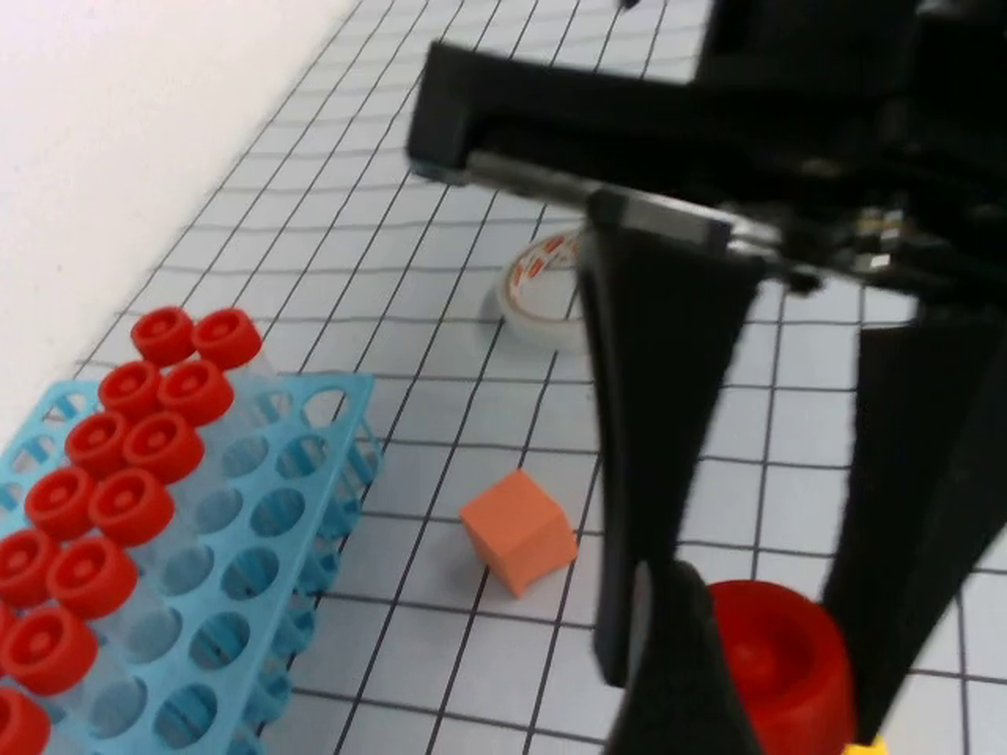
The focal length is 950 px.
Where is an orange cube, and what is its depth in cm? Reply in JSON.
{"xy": [520, 534], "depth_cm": 41.0}
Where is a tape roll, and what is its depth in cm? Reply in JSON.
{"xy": [534, 323], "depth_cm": 53.8}
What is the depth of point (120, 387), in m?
0.441
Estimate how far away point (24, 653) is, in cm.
33.9
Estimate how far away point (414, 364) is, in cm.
56.2
